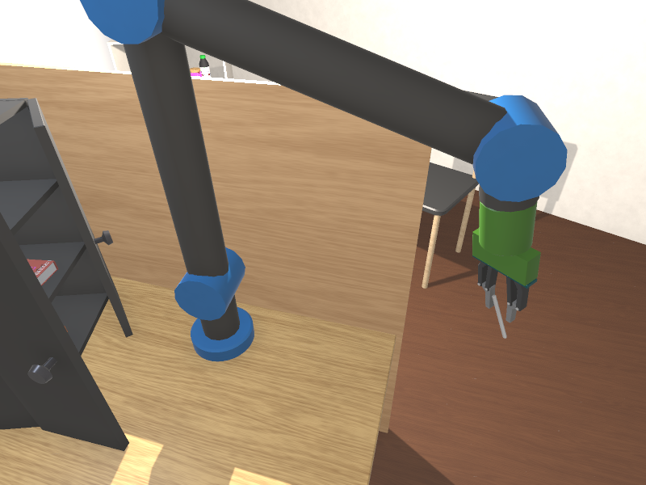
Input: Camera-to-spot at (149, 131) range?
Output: 21.9in or so.
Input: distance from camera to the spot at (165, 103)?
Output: The camera is 20.7in from the spot at (165, 103).
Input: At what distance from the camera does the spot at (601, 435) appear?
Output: Roughly 57.0in.
